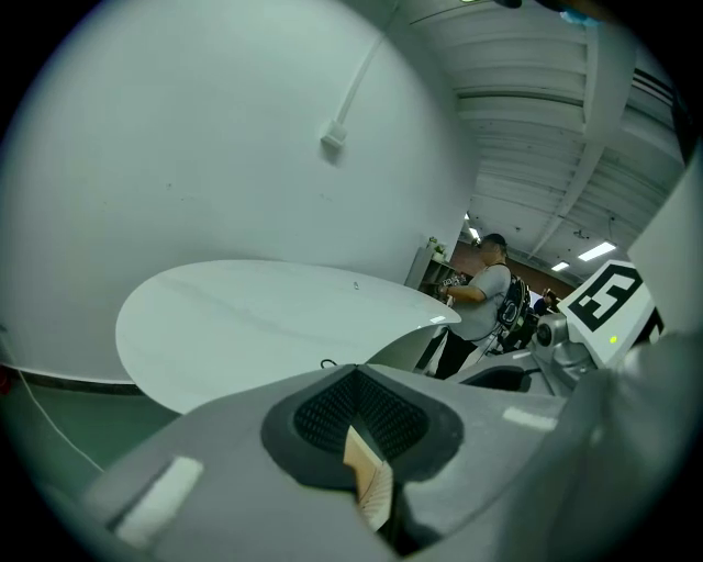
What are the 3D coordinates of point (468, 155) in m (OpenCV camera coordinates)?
(1.251, -1.394, 1.307)

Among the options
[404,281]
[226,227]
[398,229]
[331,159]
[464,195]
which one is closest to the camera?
[226,227]

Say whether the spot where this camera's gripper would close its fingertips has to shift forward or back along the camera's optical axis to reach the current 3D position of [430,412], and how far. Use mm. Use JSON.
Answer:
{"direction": "back", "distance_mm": 58}

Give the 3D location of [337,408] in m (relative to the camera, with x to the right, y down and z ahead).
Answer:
(-0.009, 0.073, 0.082)

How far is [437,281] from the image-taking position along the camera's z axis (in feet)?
5.348

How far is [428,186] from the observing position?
1.094m

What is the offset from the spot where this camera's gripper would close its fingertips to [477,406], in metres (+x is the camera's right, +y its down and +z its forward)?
(0.037, -0.008, -0.067)

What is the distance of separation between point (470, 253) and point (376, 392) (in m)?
6.236

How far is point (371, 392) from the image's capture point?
0.088 metres

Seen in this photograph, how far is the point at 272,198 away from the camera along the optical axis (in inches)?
21.54

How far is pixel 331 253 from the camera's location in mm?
827

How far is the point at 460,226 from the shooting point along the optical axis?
5.969ft

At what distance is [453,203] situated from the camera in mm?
1463

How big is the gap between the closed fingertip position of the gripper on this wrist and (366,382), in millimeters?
18

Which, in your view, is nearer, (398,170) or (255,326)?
(255,326)

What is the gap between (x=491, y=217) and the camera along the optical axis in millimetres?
3099

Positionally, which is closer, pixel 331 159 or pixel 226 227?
pixel 226 227

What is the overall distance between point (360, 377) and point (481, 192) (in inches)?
137.55

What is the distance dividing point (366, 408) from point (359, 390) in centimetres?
1.3

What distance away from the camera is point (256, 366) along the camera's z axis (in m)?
0.196

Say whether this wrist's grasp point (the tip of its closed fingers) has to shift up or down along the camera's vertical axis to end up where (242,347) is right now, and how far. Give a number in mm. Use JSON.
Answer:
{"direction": "down", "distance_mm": 44}

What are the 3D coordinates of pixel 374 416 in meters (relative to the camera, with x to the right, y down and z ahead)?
(0.013, 0.081, 0.084)

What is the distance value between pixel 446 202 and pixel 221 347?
1808 millimetres

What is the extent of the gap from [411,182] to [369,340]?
106.5 centimetres

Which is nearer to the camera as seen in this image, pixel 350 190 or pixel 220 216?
pixel 220 216

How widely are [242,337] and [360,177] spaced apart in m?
0.823

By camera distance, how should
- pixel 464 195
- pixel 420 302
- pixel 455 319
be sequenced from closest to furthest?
pixel 455 319 → pixel 420 302 → pixel 464 195
